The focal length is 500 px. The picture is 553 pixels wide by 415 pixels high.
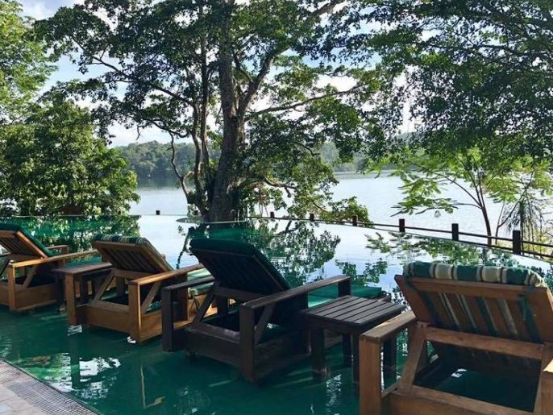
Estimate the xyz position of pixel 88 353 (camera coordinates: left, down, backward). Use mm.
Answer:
(1386, 1074, -3647)

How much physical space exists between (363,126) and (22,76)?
14.0 m

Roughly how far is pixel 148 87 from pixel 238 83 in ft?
8.45

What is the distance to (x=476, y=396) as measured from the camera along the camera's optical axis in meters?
2.79

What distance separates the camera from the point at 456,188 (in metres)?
16.5

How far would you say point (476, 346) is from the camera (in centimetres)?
231

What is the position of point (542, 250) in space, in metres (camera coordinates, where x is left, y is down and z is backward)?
(-6.74, 1.08, -13.02)

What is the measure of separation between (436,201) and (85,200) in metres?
10.9

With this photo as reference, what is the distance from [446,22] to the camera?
776cm

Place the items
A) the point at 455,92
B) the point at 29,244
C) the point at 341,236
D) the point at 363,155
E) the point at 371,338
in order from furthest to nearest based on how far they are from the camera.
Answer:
the point at 363,155 > the point at 341,236 > the point at 455,92 > the point at 29,244 > the point at 371,338

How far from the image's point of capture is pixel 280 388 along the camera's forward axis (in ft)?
9.89

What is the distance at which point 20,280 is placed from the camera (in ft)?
16.6

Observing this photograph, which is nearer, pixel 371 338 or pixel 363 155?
pixel 371 338

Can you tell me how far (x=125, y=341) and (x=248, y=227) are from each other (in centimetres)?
784

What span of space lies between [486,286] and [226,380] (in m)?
1.76

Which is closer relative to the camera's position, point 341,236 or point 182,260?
point 182,260

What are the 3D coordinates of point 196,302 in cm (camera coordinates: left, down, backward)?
(65, 77, -404)

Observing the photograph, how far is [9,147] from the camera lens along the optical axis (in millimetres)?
14569

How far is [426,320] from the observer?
2452 mm

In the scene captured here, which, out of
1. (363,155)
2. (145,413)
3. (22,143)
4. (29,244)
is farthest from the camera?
(22,143)

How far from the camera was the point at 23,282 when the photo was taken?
4.92 metres

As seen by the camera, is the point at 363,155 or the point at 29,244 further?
the point at 363,155

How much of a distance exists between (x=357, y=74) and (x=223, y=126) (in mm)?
3959
